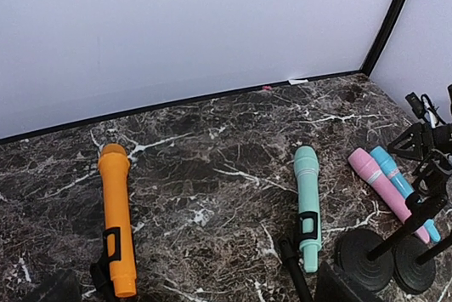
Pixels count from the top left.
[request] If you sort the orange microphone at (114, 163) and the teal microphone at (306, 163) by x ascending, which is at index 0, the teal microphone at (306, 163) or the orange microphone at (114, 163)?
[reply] the orange microphone
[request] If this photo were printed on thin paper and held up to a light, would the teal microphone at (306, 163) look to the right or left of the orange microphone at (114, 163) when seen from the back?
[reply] left
